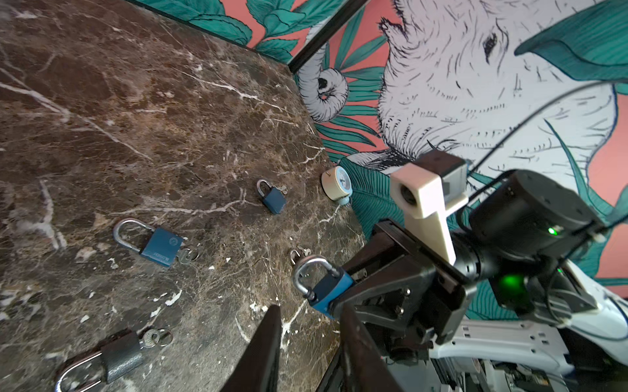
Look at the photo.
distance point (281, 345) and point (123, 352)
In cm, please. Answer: Around 21.8 centimetres.
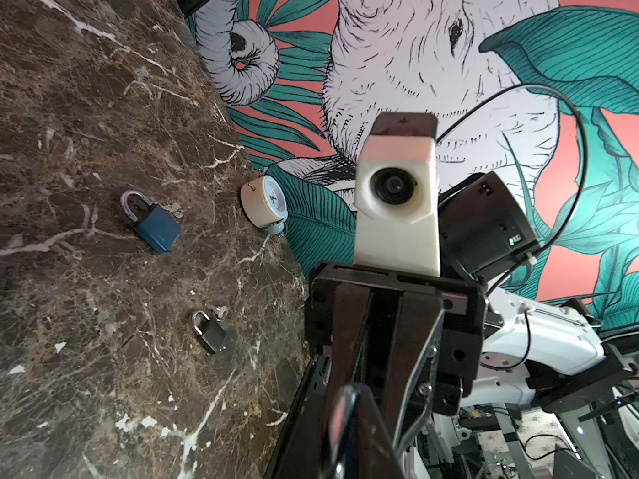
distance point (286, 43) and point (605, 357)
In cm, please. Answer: Around 73.8 centimetres.
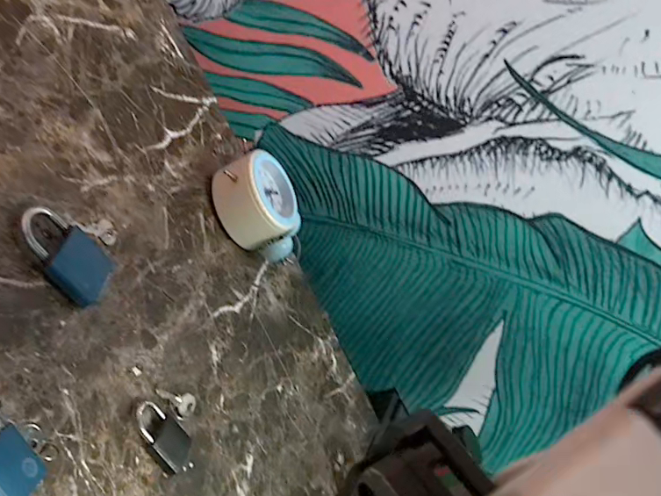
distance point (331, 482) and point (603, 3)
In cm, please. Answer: Around 49.7 centimetres.
